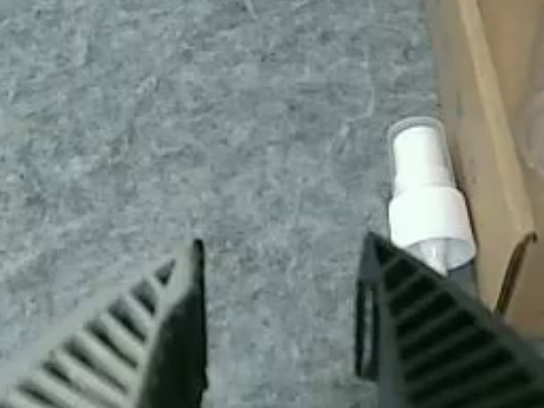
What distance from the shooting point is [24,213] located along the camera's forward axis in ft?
0.976

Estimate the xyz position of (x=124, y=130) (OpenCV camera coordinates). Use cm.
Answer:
(-4.8, -2.4, 31.4)

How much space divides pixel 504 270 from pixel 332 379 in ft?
0.186

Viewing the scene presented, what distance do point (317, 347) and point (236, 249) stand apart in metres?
0.040

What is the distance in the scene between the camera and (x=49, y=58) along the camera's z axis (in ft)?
1.100

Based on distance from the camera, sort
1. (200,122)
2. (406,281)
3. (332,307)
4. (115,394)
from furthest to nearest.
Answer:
(200,122) → (332,307) → (406,281) → (115,394)

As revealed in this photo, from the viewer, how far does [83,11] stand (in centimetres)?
34.8

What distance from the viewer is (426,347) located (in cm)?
11.1

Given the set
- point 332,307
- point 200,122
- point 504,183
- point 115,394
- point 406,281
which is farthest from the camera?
point 200,122

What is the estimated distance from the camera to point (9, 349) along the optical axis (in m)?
0.271

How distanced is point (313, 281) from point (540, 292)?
2.65 inches

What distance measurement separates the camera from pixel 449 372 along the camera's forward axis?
10.6cm

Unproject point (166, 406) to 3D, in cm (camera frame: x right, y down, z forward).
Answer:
(-1.1, 2.2, 10.7)

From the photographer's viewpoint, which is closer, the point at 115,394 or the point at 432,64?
the point at 115,394

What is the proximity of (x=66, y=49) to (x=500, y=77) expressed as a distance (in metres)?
0.151

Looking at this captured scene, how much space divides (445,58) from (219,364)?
11.5cm

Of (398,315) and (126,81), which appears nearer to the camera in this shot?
(398,315)

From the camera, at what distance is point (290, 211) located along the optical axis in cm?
29.1

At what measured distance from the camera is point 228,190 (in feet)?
0.976

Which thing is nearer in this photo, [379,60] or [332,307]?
[332,307]

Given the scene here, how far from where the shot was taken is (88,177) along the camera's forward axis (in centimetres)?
30.4

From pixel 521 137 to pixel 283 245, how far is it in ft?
0.278

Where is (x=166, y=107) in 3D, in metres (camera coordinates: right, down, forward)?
(-0.035, -0.032, 0.319)
